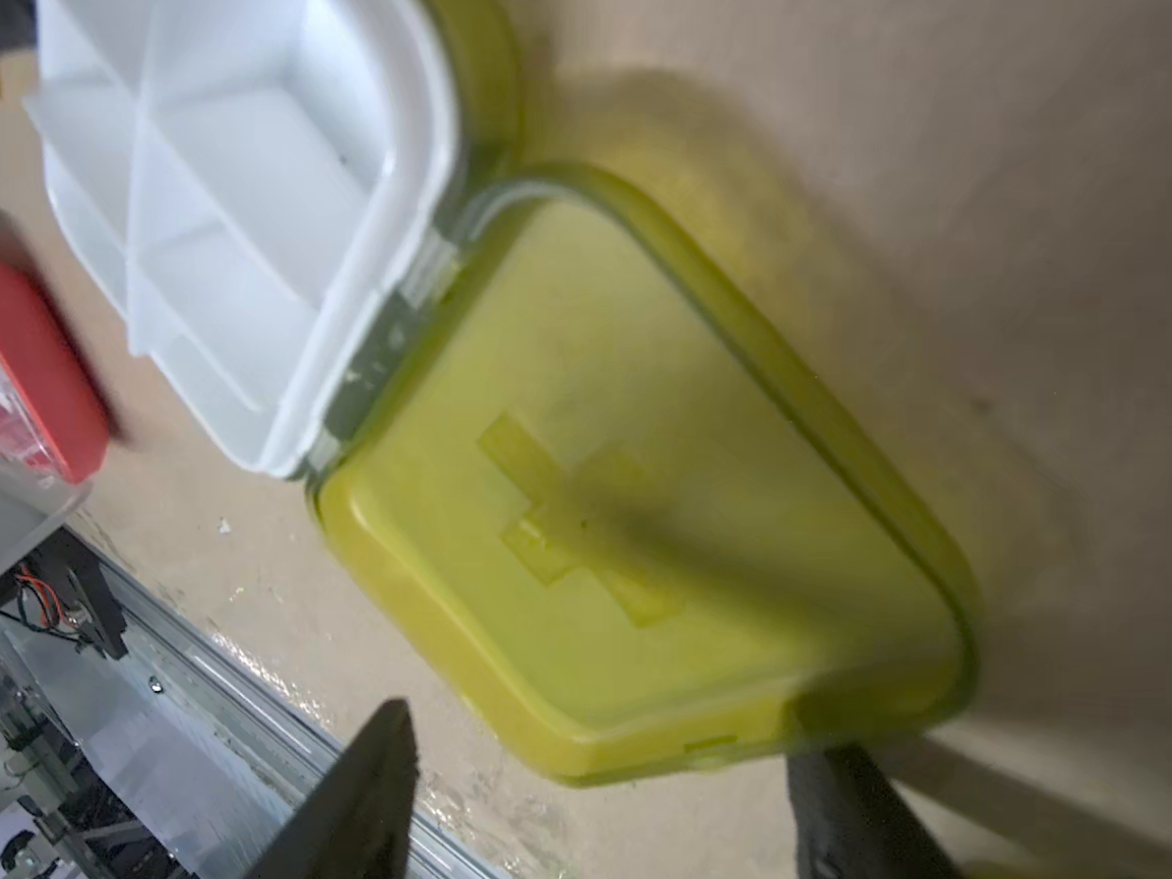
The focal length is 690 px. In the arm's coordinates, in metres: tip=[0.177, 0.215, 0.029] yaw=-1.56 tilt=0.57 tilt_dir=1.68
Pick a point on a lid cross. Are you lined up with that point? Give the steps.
Lid cross: pixel (579, 531)
Spot straight below the gripper: (672, 643)
Error right in the image: about -0.013 m
Error up in the image: about 0.022 m
Image right, in the arm's axes = (cos(yaw), sin(yaw)) = (cos(-1.56), sin(-1.56)) = (0.011, -1.000)
Image up, in the arm's axes = (-sin(yaw), cos(yaw)) = (1.000, 0.011)
Move = error right * image right + error up * image up = -0.013 * (0.011, -1.000) + 0.022 * (1.000, 0.011) = (0.022, 0.013) m
New position = tip + move = (0.177, 0.215) + (0.022, 0.013) = (0.199, 0.228) m
Distance to move = sqrt(0.022^2 + 0.013^2) = 0.026 m
Lined up (within 0.02 m)? 0.026 >= 0.02, so no
